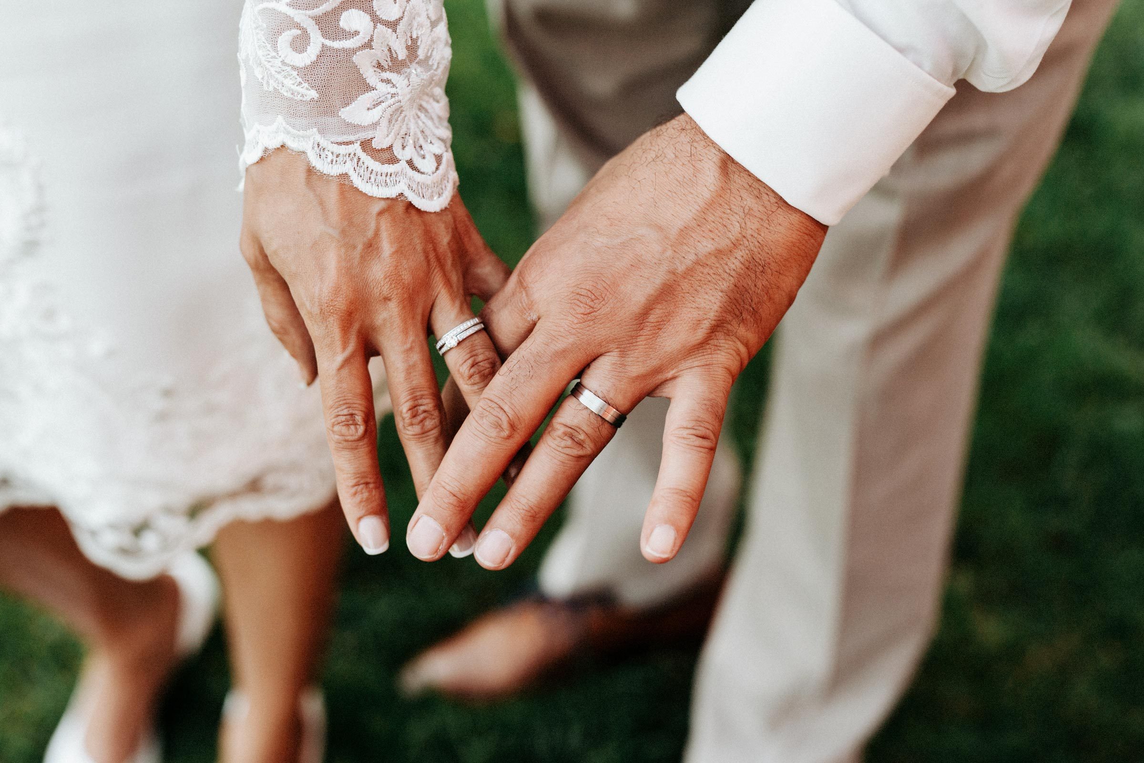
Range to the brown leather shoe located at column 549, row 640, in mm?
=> 930 mm
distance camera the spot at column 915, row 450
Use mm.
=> 714 mm
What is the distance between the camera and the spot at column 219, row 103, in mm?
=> 572 mm
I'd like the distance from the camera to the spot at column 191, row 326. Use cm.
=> 60.6 cm
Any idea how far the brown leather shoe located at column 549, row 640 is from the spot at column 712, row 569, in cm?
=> 14.0 cm
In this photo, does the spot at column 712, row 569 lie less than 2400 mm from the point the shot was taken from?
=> yes
